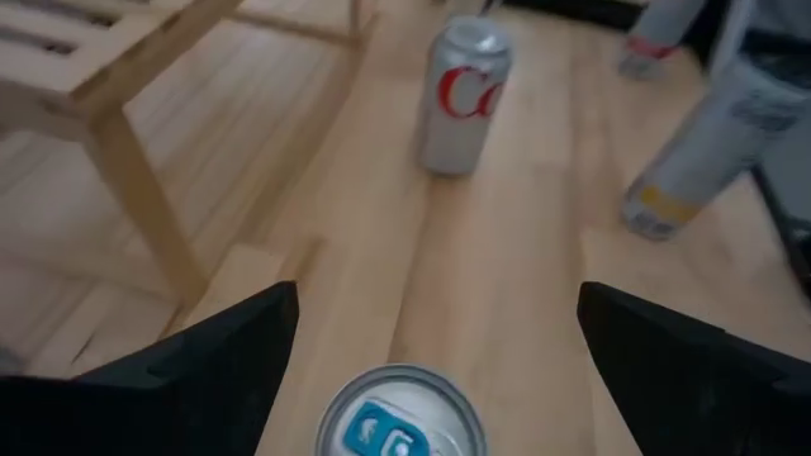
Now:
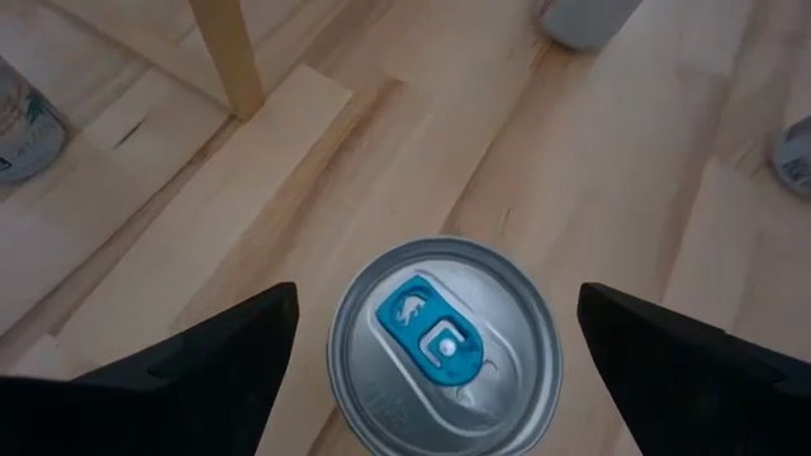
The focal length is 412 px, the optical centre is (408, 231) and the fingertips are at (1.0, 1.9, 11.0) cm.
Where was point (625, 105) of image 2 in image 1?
[506, 208]
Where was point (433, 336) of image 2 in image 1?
[389, 444]
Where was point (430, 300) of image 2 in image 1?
[381, 418]
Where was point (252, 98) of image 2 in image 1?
[196, 287]
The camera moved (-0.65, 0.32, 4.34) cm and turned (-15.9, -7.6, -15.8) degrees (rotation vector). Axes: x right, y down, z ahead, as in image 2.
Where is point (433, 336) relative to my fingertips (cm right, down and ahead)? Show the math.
Match in image 1: (389, 444)
Lens distortion: small
With the camera's turn undone = (389, 444) rotated by (15.9, 7.6, 15.8) degrees = (406, 310)
Disparity in x = 406 − 433 = -27 px
Pixels from centre = 406 − 408 = -2 px
Depth = (focal length × move right − pixels from centre × move ahead) ÷ disparity = (412 × (-0.65) − (-2) × 4.34) ÷ (-27) = (-267.8 − (-8.68)) ÷ (-27) = -259.12 ÷ (-27) = 9.6 cm
Right of the camera = (x − centre x) × depth ÷ focal length = (433 − 408) × 9.6 ÷ 412 = 0.6 cm
Down from the camera = (y − centre y) × depth ÷ focal length = (336 − 231) × 9.6 ÷ 412 = 2.4 cm
From the fingertips = (right, down, depth) − fingertips = (0.6, 2.4, 9.6) − (1.0, 1.9, 11.0) = (-0.4, 0.5, -1.4) cm
Is that point where the fingertips would close? yes
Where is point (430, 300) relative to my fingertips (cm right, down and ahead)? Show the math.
Match in image 1: (381, 418)
Lens distortion: small
With the camera's turn undone = (381, 418) rotated by (15.9, 7.6, 15.8) degrees = (404, 287)
Disparity in x = 404 − 430 = -26 px
Pixels from centre = 404 − 408 = -4 px
Depth = (focal length × move right − pixels from centre × move ahead) ÷ disparity = (412 × (-0.65) − (-4) × 4.34) ÷ (-26) = (-267.8 − (-17.36)) ÷ (-26) = -250.44 ÷ (-26) = 9.6 cm
Right of the camera = (x − centre x) × depth ÷ focal length = (430 − 408) × 9.6 ÷ 412 = 0.5 cm
Down from the camera = (y − centre y) × depth ÷ focal length = (300 − 231) × 9.6 ÷ 412 = 1.6 cm
From the fingertips = (right, down, depth) − fingertips = (0.5, 1.6, 9.6) − (1.0, 1.9, 11.0) = (-0.5, -0.3, -1.4) cm
Is that point where the fingertips would close? yes
